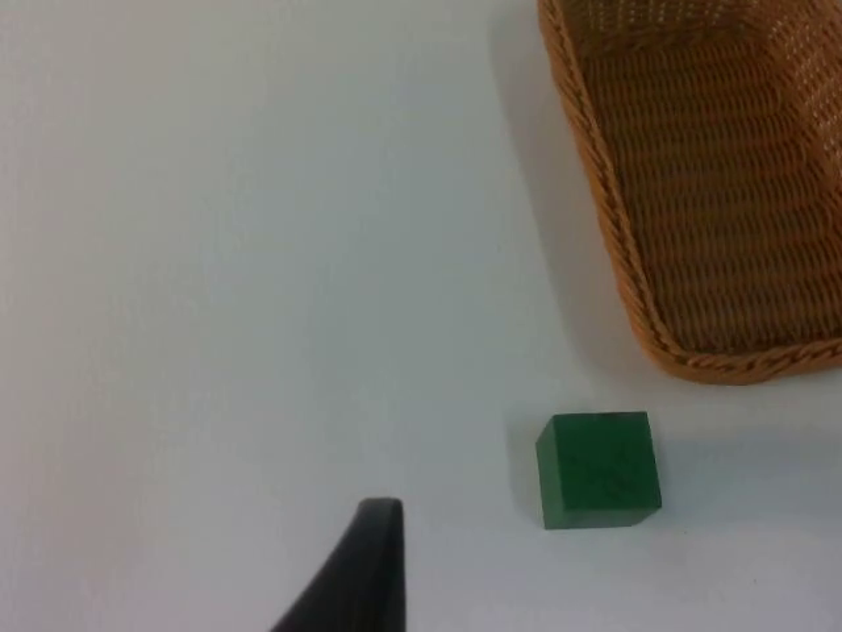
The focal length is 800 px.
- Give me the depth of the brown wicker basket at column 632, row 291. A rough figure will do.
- 42 centimetres
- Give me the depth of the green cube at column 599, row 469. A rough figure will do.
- 39 centimetres
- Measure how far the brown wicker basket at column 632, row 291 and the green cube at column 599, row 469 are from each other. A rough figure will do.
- 9 centimetres
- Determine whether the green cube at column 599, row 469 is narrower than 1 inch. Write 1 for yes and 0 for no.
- 0
